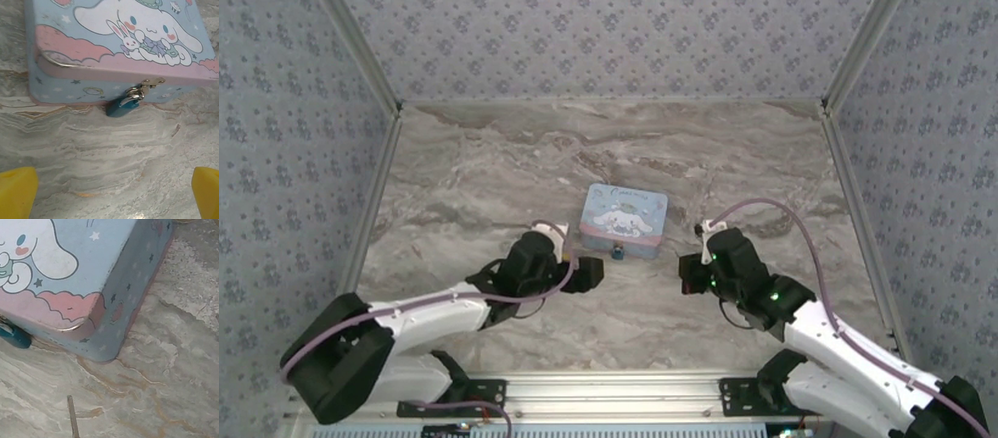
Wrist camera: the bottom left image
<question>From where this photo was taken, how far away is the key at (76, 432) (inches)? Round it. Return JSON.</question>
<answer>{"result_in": 8}</answer>
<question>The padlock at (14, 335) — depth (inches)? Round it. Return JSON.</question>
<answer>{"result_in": 9}</answer>
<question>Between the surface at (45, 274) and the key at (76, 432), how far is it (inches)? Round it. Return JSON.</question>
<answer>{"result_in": 4}</answer>
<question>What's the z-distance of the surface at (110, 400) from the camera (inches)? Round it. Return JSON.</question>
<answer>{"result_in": 8}</answer>
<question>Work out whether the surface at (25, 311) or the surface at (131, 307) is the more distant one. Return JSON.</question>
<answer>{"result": "surface at (131, 307)"}</answer>
